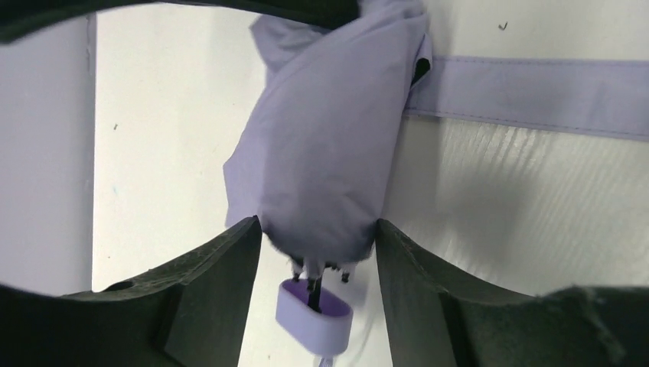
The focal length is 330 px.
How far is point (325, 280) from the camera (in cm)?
22.6
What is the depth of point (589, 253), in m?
0.137
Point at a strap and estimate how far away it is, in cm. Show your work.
Position in the image: (536, 95)
Edge pixels: (527, 127), (529, 59)
Size in pixels = sqrt((529 - 527)**2 + (127 - 59)**2) = 68 px
True size ~ 2.9 cm
Distance from the camera = focal length * true size / size in pixels = 330 * 2.9 / 68 = 14.1 cm
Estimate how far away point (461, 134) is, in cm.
16.4
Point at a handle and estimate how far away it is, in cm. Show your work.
Position in the image: (313, 320)
Edge pixels: (279, 293), (348, 341)
Size in pixels = sqrt((348 - 279)**2 + (341 - 293)**2) = 84 px
True size ~ 5.0 cm
Distance from the camera = focal length * true size / size in pixels = 330 * 5.0 / 84 = 19.6 cm
